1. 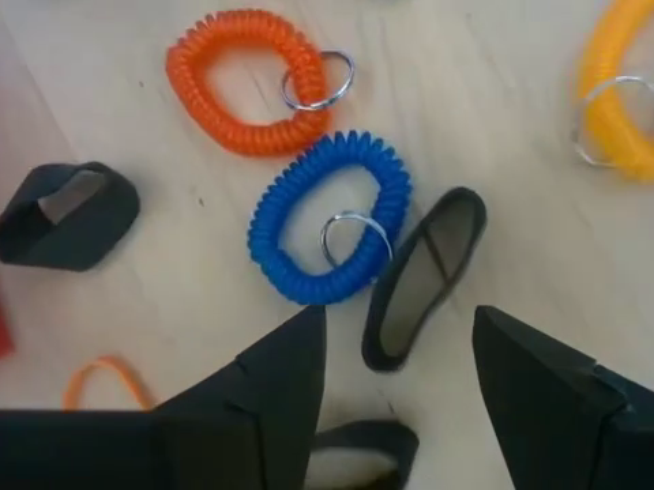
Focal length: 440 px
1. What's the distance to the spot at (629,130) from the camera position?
11.3 centimetres
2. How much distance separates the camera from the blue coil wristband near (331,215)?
14.4 centimetres
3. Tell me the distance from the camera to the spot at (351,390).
14.5 centimetres
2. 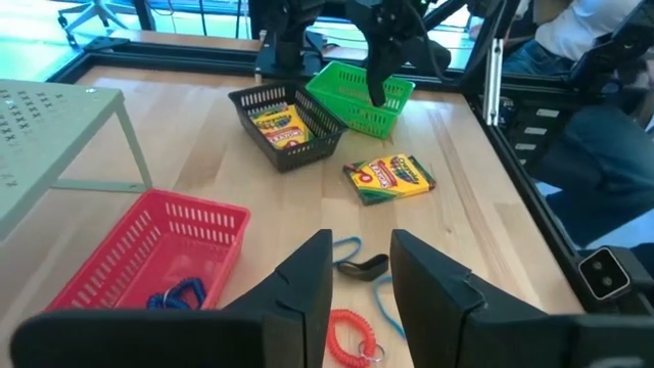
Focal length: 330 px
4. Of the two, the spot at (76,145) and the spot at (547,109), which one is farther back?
the spot at (547,109)
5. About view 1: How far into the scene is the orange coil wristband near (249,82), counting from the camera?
14.9 centimetres
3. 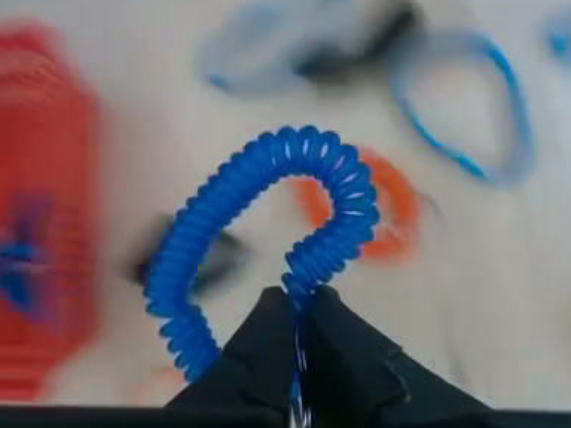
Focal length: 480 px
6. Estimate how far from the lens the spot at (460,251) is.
21.2 centimetres
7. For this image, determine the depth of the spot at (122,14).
25.2 centimetres
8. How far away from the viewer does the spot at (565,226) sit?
20.6 centimetres
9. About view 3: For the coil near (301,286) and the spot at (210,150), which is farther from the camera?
the spot at (210,150)
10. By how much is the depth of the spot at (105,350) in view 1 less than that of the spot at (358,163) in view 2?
29.4 centimetres
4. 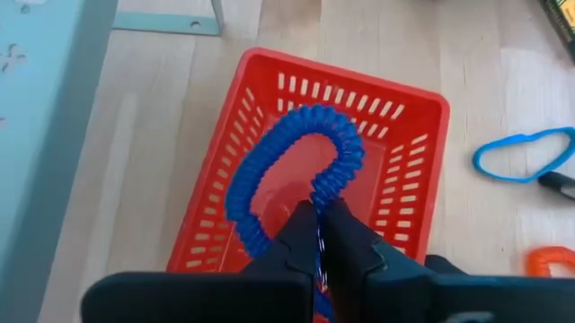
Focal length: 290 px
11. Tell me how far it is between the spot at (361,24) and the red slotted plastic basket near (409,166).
12.4 centimetres
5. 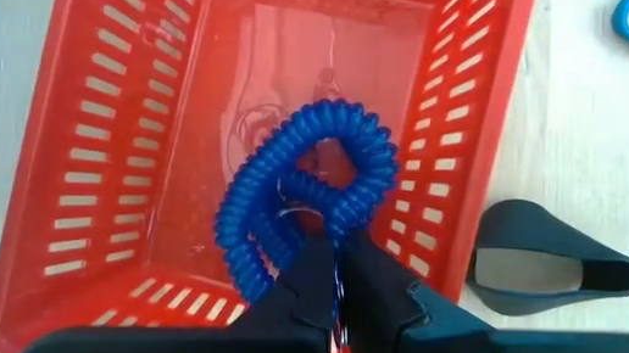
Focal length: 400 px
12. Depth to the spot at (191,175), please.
15.0 centimetres
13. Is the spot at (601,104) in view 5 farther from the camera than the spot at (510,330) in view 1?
yes
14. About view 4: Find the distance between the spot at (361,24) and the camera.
22.4 centimetres
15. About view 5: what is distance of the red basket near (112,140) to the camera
12.4 centimetres
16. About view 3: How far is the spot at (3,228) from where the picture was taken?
24.7 centimetres
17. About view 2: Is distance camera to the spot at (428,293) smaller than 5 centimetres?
no
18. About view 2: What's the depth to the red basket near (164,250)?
35.0 centimetres
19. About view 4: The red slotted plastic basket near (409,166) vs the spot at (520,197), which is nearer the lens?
the red slotted plastic basket near (409,166)
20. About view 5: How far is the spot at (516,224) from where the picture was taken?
13.1 centimetres
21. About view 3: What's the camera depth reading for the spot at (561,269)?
20.5 centimetres
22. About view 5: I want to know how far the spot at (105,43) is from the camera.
11.2 centimetres
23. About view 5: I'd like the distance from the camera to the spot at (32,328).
10.3 centimetres
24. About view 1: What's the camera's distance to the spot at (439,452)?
13.8 centimetres
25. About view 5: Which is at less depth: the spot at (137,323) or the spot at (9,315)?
the spot at (9,315)
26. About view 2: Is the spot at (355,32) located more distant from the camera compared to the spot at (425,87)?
yes
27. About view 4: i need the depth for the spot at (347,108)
17.8 centimetres
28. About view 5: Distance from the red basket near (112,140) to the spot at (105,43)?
3.0 centimetres
